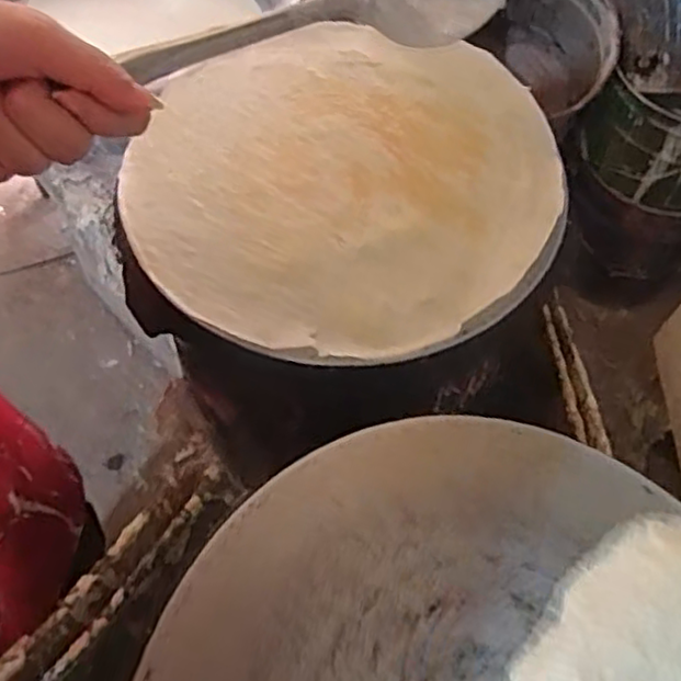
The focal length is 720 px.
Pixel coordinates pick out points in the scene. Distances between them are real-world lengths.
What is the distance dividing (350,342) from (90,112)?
0.274 metres

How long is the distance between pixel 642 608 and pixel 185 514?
0.314 meters

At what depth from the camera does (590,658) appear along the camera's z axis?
42.7cm

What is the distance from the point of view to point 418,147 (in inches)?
24.29

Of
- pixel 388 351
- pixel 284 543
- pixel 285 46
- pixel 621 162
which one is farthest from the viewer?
pixel 621 162

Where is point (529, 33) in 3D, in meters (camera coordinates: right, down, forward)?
(0.396, -0.644, 1.393)

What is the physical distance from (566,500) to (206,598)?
227 millimetres

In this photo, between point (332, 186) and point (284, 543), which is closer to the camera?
point (284, 543)

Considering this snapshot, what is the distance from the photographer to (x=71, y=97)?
0.299 meters

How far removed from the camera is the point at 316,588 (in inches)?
17.79

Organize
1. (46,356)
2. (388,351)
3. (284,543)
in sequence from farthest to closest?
1. (46,356)
2. (388,351)
3. (284,543)

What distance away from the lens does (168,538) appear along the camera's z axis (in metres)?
0.566

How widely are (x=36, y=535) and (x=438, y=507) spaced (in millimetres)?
435

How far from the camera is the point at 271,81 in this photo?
655mm

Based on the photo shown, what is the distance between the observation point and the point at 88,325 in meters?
1.528

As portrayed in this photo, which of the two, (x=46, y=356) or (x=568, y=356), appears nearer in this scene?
(x=568, y=356)

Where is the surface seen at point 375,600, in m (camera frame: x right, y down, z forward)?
(0.020, 0.139, 0.447)

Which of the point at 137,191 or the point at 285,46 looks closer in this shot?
the point at 137,191

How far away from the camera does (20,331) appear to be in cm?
154.4

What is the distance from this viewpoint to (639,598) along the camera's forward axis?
442mm

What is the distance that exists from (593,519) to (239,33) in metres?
0.363

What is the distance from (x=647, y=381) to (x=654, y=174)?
1.627ft

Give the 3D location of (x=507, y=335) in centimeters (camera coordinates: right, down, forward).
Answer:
(19.9, -1.5, 87.0)
